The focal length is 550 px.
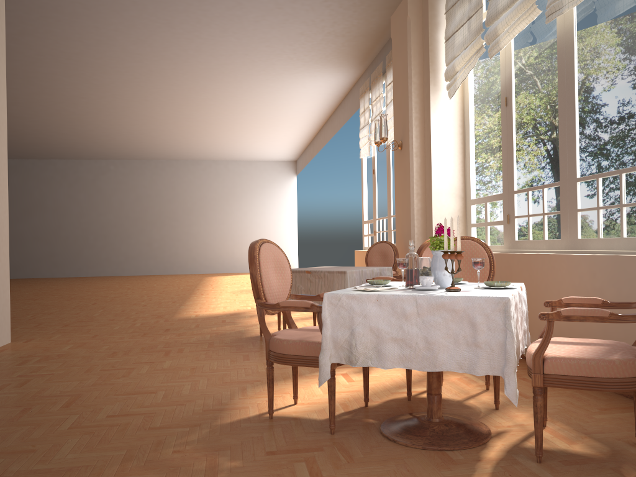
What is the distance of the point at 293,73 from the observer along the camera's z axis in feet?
32.5

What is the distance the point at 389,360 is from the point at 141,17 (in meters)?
6.75

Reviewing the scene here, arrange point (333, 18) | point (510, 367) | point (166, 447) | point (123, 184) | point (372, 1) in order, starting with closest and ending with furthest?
point (510, 367)
point (166, 447)
point (372, 1)
point (333, 18)
point (123, 184)

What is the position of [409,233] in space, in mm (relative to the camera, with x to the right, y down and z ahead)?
(947, -124, 5693)

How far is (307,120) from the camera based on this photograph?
44.7 feet

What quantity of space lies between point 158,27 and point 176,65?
5.31 feet

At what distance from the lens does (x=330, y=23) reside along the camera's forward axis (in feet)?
25.3

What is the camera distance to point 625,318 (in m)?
2.07

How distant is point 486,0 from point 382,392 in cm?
374

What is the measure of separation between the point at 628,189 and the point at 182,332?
14.2 feet

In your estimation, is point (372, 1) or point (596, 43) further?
point (372, 1)

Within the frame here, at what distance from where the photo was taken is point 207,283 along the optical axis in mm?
13953

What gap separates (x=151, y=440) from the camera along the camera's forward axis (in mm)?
2552

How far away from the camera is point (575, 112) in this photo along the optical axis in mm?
3748

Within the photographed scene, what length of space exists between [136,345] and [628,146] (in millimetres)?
4238

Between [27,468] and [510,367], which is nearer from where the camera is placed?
[510,367]

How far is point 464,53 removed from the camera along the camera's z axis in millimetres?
4946

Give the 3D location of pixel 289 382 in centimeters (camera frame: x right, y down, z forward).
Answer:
(-18, 89, 358)

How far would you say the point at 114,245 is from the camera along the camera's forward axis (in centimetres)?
1894

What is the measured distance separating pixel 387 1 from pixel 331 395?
594cm

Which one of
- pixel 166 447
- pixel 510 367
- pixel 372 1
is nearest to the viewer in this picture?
pixel 510 367

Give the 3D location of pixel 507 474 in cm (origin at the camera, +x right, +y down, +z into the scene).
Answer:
(72, 87, 209)

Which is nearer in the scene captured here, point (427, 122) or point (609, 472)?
point (609, 472)
